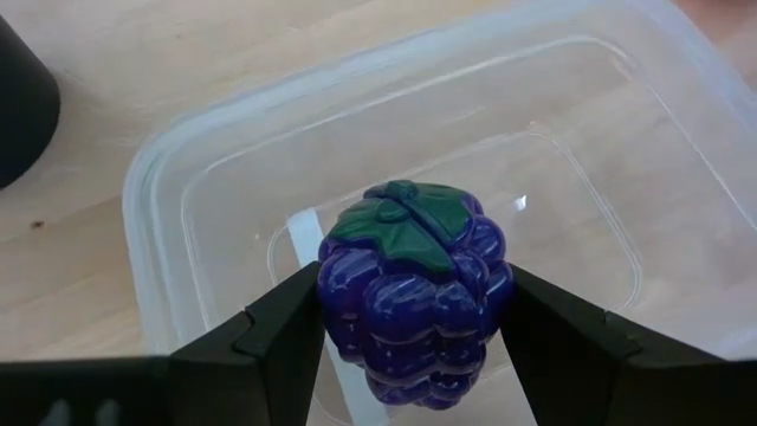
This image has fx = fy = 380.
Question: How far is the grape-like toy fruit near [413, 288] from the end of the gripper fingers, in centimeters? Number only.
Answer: 3.5

